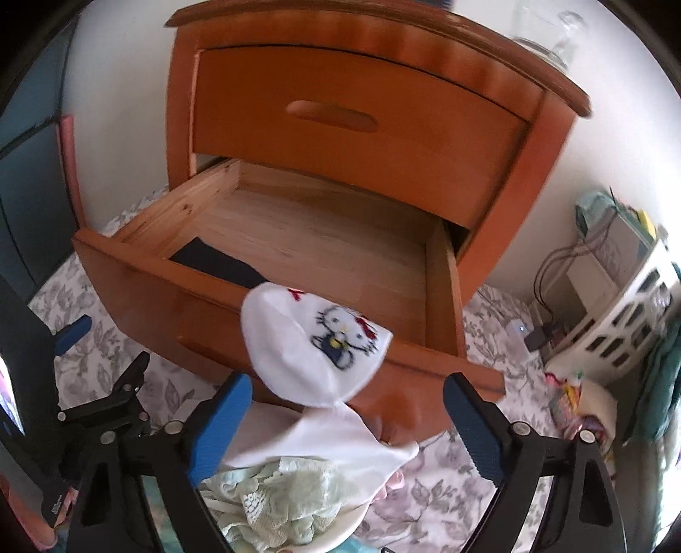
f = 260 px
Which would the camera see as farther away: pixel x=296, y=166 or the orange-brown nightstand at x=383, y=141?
Pixel x=296, y=166
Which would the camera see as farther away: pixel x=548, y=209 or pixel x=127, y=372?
Pixel x=548, y=209
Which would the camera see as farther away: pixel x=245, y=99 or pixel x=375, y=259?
Pixel x=375, y=259
